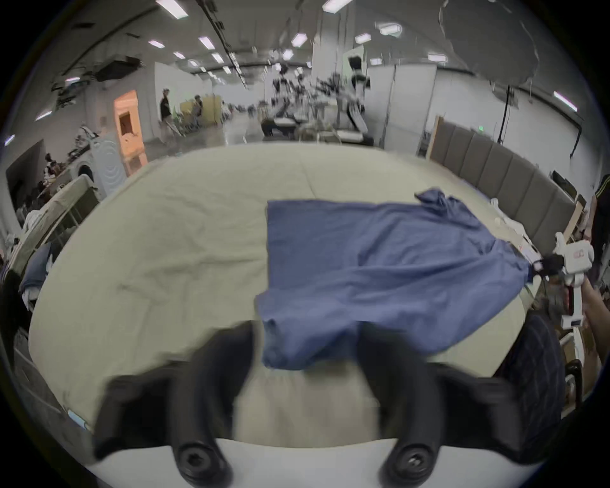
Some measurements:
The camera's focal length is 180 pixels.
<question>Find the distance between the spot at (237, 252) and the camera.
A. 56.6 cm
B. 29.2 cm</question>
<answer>B</answer>
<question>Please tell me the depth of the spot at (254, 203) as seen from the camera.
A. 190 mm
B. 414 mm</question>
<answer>B</answer>
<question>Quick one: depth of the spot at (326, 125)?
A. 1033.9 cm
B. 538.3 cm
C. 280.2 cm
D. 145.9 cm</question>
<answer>D</answer>
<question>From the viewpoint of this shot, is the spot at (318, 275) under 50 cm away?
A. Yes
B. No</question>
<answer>A</answer>
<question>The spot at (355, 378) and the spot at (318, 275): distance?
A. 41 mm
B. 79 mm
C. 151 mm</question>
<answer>C</answer>
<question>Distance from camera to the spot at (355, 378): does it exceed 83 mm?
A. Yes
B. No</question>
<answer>A</answer>
